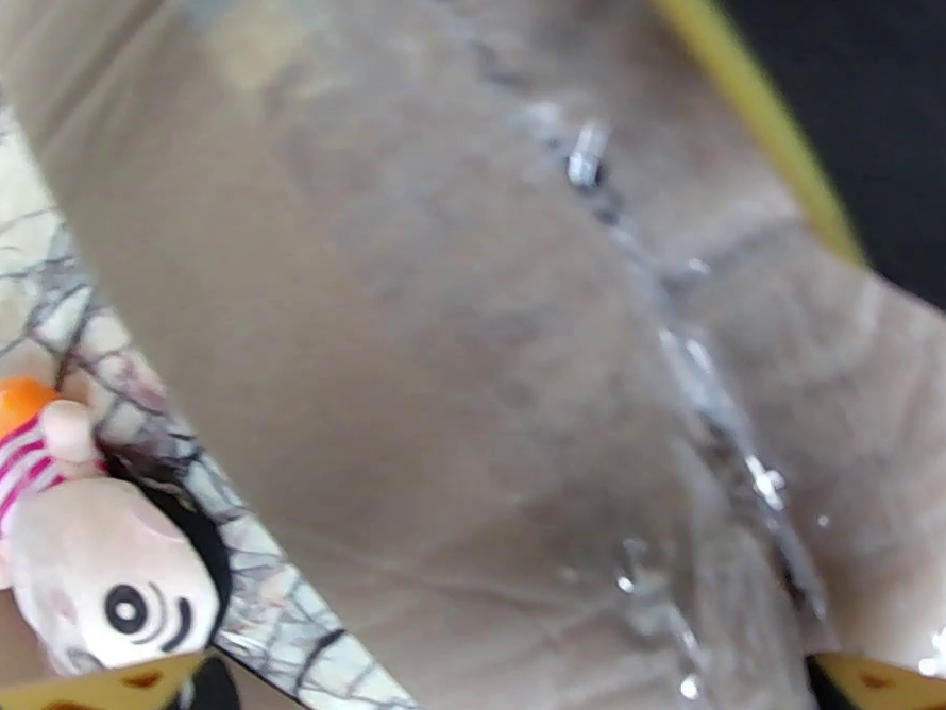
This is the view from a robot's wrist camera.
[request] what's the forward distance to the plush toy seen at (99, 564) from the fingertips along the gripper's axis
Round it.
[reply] 0.12 meters.
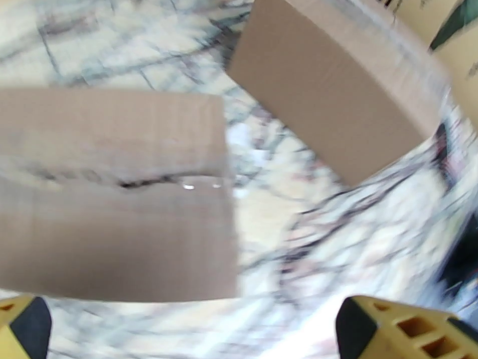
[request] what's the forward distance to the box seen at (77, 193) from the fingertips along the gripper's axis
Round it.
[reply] 0.09 meters.
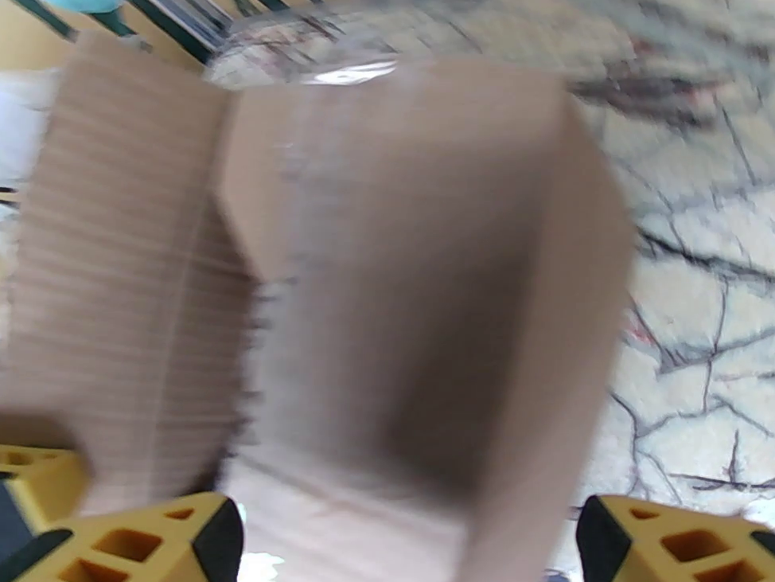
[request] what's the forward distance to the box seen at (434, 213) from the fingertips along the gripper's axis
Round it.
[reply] 0.05 meters.
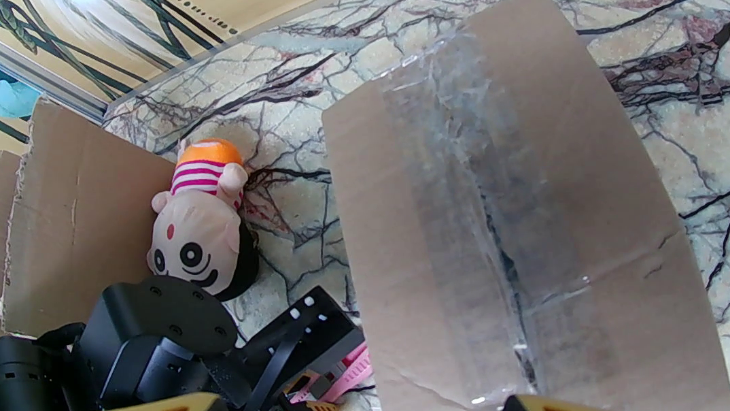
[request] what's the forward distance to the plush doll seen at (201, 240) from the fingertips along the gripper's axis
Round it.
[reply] 0.24 meters.
